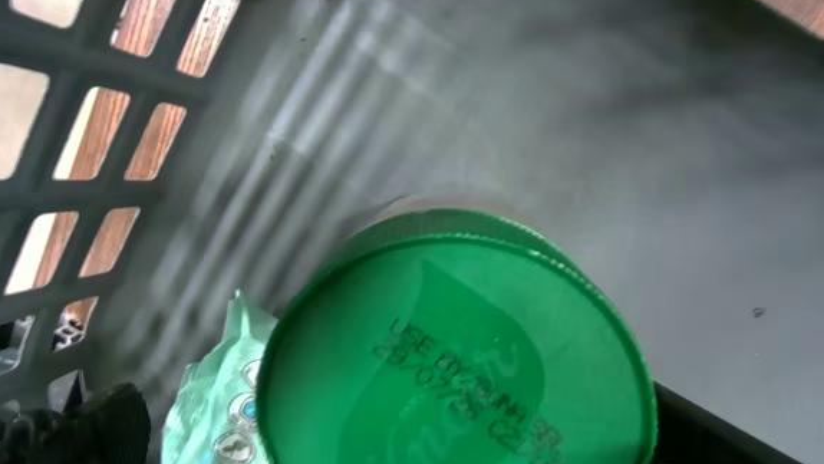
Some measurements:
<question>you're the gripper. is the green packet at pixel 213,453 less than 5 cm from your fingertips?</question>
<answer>nope</answer>
